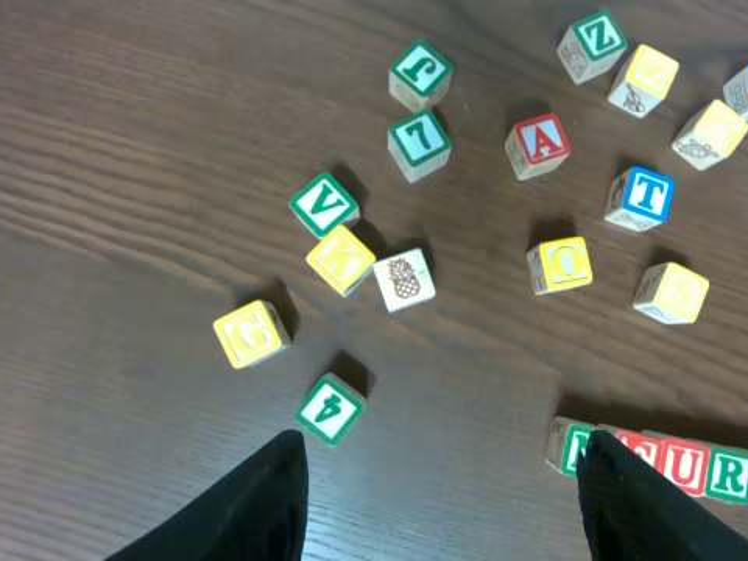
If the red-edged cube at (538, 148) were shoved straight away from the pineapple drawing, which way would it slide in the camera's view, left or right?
right
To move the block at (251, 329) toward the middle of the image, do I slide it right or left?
right
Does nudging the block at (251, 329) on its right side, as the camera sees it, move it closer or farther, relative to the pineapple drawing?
farther
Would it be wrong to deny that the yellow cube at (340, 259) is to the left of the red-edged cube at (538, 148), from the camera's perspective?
yes
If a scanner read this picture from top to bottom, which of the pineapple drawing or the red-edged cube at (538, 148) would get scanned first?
the red-edged cube
